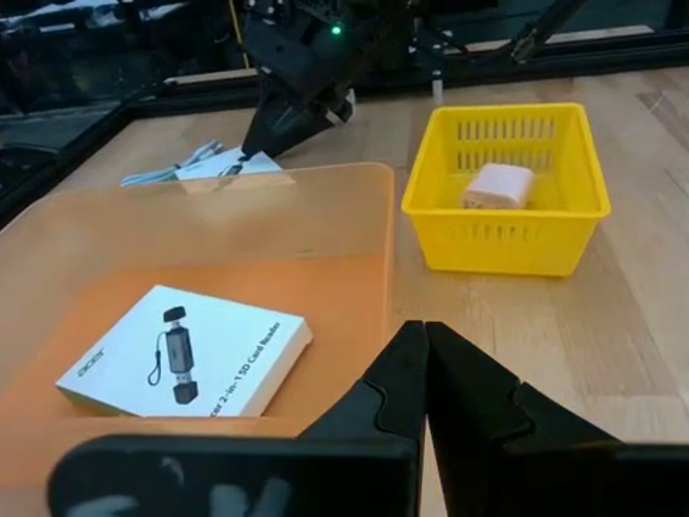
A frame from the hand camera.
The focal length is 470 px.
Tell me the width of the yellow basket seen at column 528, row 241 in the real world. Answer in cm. 11.2 centimetres
